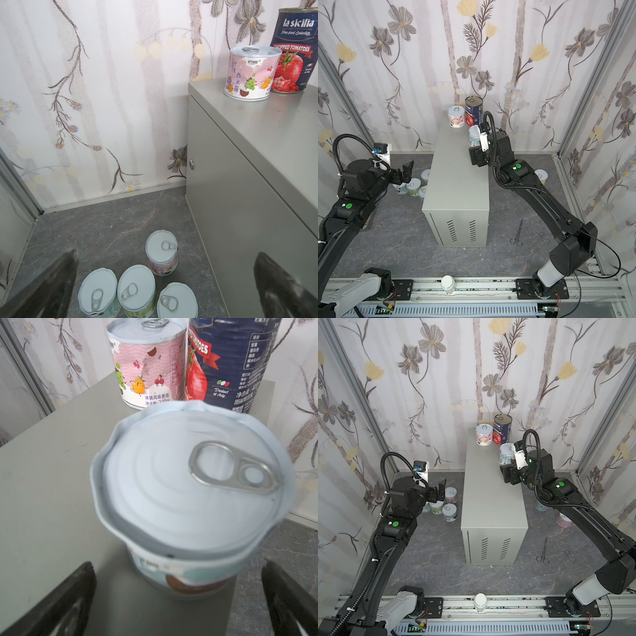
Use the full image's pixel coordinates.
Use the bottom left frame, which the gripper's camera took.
The camera depth at the spot at pixel (61,589) is 8.2 cm.
Relative to the camera, the spot at pixel (180,626) sits at a depth of 8.9 cm.
The distance between the lens and the spot at pixel (48,392) is 67.2 cm.
The camera depth at the spot at pixel (118,350) is 16.1 cm.
Relative to the camera, the spot at pixel (137,484) sits at a depth of 8.4 cm.
In camera coordinates, the spot at pixel (55,448) has a depth of 16.8 cm.
